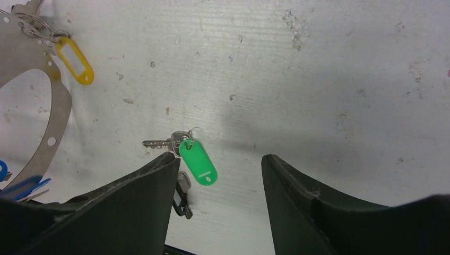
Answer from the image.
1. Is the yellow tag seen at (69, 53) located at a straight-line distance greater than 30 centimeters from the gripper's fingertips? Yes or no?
no
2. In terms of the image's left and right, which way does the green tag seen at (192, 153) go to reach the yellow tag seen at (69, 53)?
left
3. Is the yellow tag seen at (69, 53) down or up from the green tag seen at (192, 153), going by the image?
up
